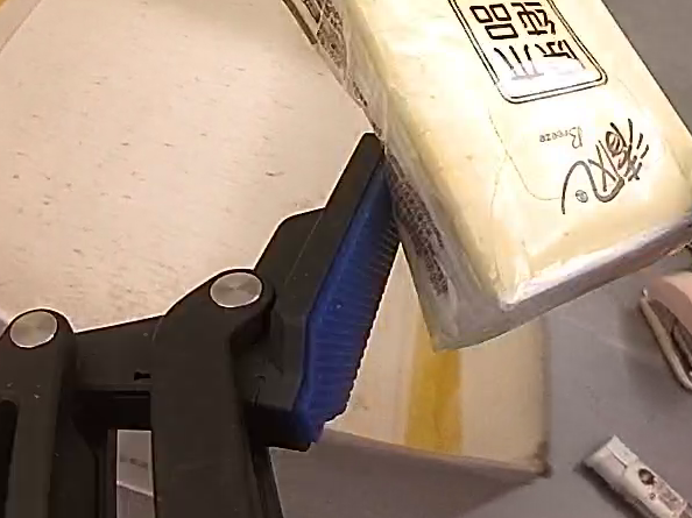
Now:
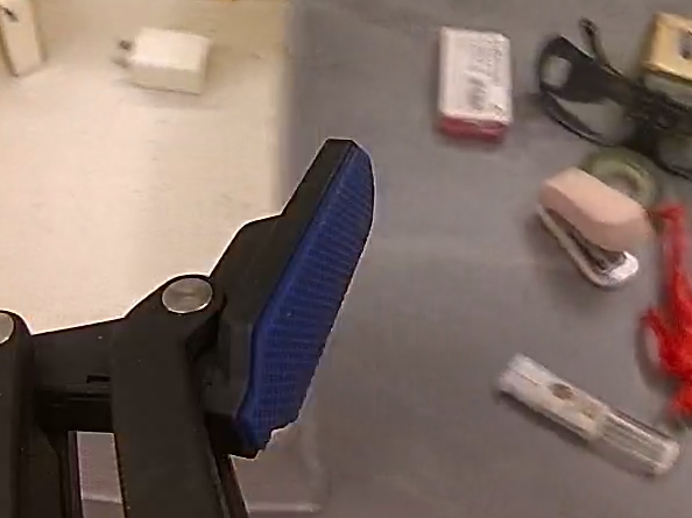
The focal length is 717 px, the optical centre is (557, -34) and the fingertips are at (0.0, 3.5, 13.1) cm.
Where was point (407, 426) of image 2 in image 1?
[492, 482]
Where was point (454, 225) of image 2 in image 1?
[564, 295]
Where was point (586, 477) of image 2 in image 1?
out of view
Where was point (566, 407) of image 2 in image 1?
[649, 495]
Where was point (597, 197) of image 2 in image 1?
out of view
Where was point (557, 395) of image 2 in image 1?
[642, 481]
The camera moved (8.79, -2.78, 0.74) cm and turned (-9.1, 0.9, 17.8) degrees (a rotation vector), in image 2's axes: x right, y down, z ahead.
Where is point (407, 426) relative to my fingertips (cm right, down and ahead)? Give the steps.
In image 1: (492, 482)
Lens distortion: too large to triangulate
Estimated depth ≈ 24.4 cm
Right of the camera ≈ -6.1 cm
Down from the camera ≈ 18.8 cm
From the fingertips = (right, down, depth) - fingertips = (-6.1, 18.8, 24.4) - (0.0, 3.5, 13.1) = (-6.1, 15.3, 11.3) cm
Is that point where the fingertips would close? no
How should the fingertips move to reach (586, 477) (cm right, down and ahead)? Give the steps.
In image 1: out of view, so can't triangulate
Estimated depth ≈ 24.0 cm
Right of the camera ≈ 1.2 cm
Down from the camera ≈ 21.1 cm
From the fingertips = (right, down, depth) - fingertips = (1.2, 21.1, 24.0) - (0.0, 3.5, 13.1) = (1.2, 17.6, 10.9) cm
Is that point where the fingertips would close? no
